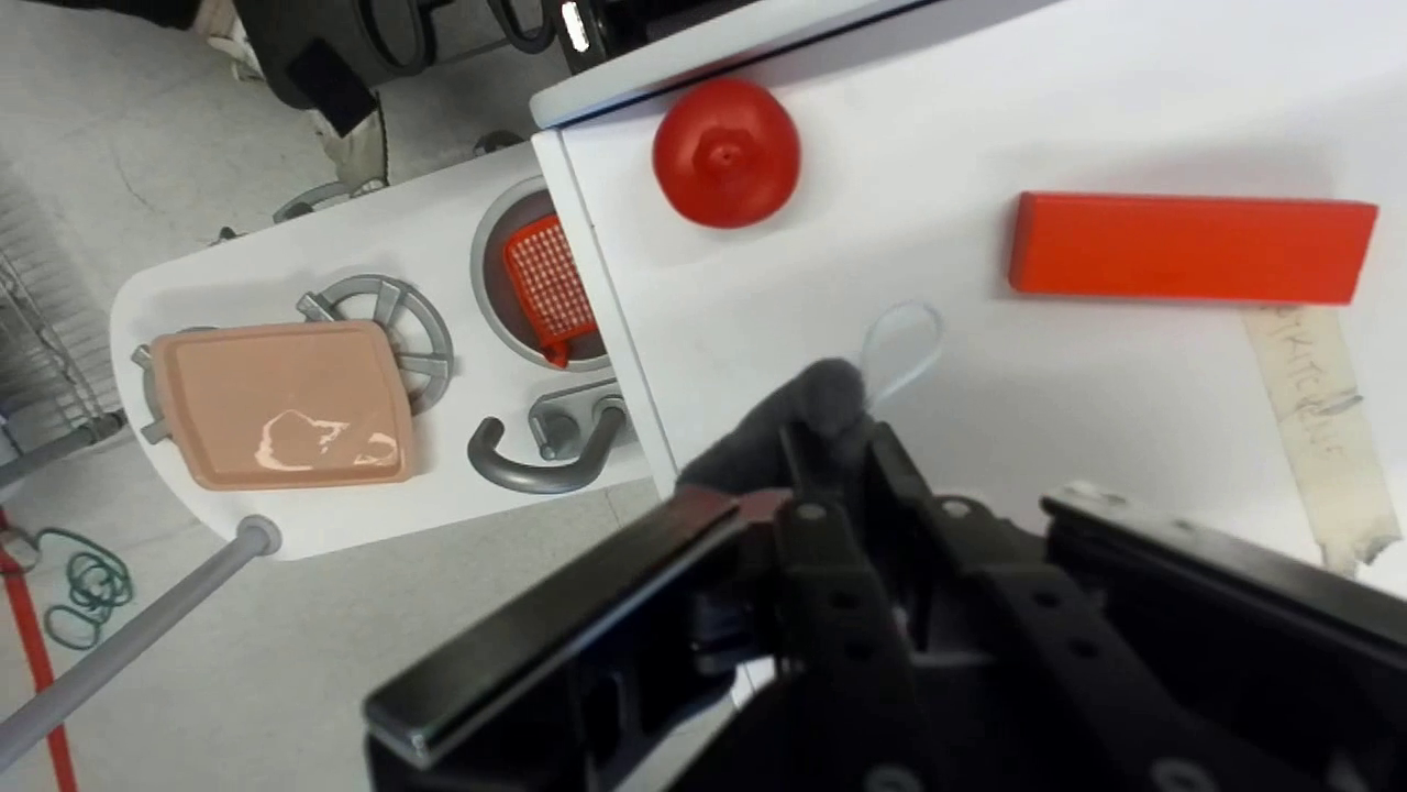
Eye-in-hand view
The span of the pink tray at <280, 408> from edge to edge is 15.0 centimeters.
In the real scene, the grey bear at <759, 446> and the red block at <1193, 248> are separated by 15.2 centimeters, point to point.
Measured end to end, the pink tray at <280, 408> is approximately 22.1 centimeters.
Seen from the camera, the red block at <1193, 248> lies at a depth of 23.0 centimeters.
For the red pepper-like toy at <726, 155>, the width is 3.8 centimeters.
The depth at the pink tray at <280, 408> is 69.7 centimeters.
